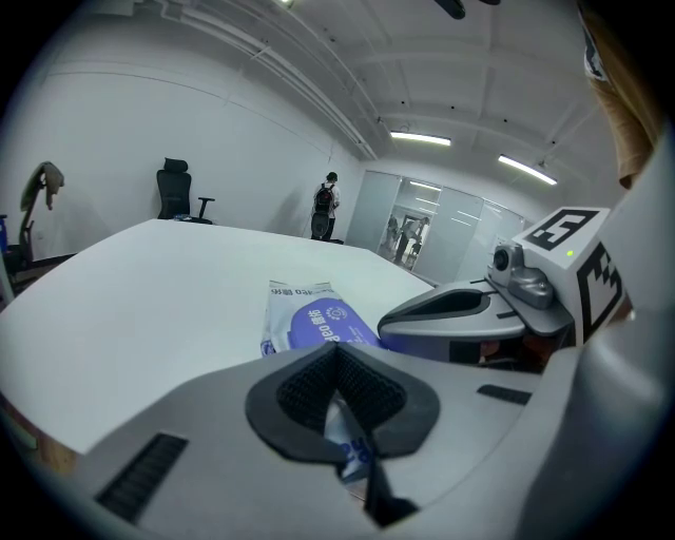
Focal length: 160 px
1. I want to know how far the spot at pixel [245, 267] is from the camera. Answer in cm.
27.7 centimetres
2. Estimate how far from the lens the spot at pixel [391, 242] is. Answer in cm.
415.1 centimetres
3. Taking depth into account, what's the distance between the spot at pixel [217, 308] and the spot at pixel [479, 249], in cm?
454.3 centimetres
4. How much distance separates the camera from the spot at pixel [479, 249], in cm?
298.4 centimetres
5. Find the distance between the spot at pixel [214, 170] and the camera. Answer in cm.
163.8 centimetres
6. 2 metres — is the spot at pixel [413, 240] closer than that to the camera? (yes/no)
no
